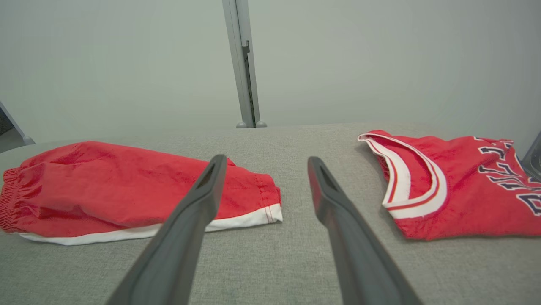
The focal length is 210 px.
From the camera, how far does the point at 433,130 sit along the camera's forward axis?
387 mm

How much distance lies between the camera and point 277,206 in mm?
220

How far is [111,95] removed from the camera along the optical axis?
0.725 meters

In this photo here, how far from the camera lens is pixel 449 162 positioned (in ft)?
0.830

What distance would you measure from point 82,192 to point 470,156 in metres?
0.459

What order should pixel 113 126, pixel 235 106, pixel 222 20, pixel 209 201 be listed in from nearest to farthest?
pixel 209 201 → pixel 222 20 → pixel 235 106 → pixel 113 126

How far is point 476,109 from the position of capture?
642 mm

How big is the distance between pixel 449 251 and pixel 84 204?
0.358 meters

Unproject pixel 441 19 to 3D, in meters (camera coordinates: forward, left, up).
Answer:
(0.527, -0.454, 0.348)

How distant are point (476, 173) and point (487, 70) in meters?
0.577

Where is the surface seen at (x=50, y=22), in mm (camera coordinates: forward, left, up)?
(607, 692, 405)

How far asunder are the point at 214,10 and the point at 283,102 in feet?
1.062

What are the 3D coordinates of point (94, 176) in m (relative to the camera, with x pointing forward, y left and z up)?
(0.245, 0.212, -0.031)

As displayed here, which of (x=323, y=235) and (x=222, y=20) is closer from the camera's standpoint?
(x=323, y=235)

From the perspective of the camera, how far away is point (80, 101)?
2.461ft

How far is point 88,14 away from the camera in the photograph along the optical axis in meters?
0.590

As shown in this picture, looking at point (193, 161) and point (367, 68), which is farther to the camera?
point (367, 68)

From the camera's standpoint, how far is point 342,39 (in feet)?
1.889

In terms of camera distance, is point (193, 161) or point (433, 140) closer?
point (193, 161)

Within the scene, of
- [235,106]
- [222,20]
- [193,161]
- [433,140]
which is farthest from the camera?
[235,106]

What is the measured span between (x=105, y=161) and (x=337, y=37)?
0.604m

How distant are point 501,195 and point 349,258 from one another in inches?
10.61

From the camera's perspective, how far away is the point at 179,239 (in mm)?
64
